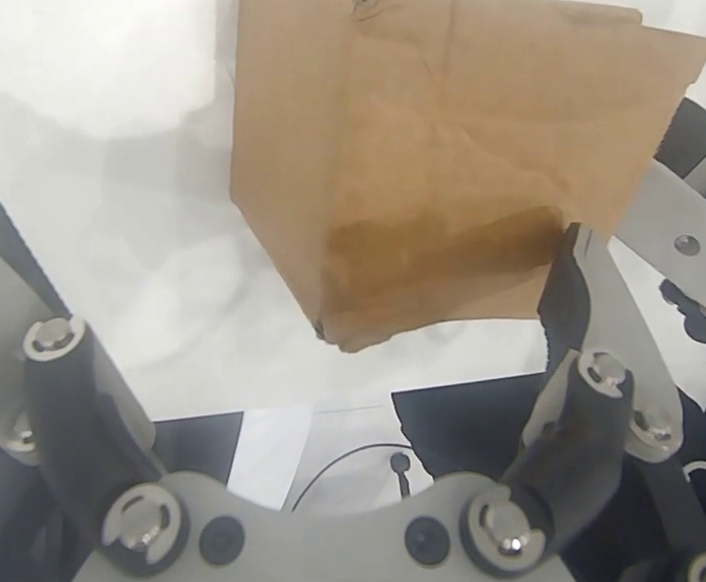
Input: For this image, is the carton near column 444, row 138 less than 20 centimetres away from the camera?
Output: yes
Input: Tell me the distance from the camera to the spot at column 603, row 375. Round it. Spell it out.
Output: nine centimetres
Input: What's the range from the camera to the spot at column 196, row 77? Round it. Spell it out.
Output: fifteen centimetres
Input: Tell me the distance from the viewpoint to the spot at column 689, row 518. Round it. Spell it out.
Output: eight centimetres
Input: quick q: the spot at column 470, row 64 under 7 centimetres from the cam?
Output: no
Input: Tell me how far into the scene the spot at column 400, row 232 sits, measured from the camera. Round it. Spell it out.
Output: eleven centimetres
